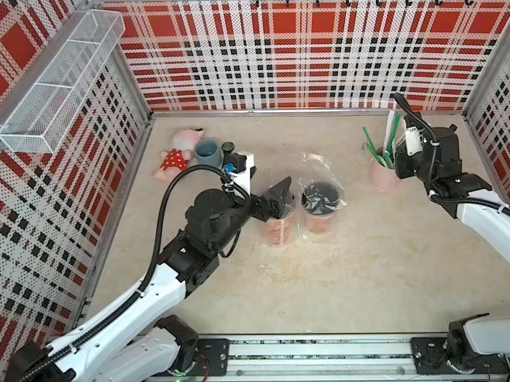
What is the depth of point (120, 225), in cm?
96.9
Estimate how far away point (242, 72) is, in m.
1.160
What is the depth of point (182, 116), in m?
1.284
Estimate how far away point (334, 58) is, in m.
1.125
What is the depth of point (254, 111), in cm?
128.3
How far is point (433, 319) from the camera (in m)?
0.814
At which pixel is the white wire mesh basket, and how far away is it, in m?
(61, 82), 0.775 m
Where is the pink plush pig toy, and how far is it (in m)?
(174, 162), 1.020 m
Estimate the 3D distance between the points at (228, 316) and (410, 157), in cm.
56.5
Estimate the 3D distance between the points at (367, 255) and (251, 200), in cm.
41.6
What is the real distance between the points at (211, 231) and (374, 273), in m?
0.490
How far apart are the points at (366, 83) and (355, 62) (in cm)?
11.0
